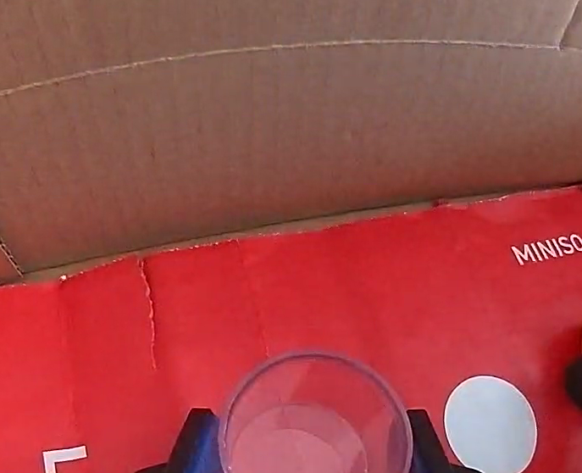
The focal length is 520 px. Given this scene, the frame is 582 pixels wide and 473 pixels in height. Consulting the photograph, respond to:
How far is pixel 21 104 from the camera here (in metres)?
0.101

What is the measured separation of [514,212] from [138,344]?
136 mm

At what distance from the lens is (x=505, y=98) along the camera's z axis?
140mm

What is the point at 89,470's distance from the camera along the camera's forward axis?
11.7 cm

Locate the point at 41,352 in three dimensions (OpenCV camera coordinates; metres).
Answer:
(-0.071, 0.031, 0.134)

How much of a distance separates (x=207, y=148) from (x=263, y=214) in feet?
0.112

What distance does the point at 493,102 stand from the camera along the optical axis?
0.462 feet

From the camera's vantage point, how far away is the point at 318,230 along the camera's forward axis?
0.164m

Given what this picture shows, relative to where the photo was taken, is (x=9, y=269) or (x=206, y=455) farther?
(x=9, y=269)

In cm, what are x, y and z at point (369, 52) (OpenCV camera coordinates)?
(1.8, -4.4, 11.7)

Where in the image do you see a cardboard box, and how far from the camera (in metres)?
[225, 6], 0.098 metres

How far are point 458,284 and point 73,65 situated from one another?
0.127 meters

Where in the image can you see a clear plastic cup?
(316, 447)

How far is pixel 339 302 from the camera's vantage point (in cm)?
15.1

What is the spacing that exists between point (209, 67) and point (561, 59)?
0.098 metres

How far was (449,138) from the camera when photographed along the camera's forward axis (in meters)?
0.150

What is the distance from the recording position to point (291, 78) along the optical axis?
118 millimetres

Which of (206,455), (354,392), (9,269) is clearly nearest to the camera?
(206,455)

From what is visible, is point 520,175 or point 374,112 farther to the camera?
point 520,175
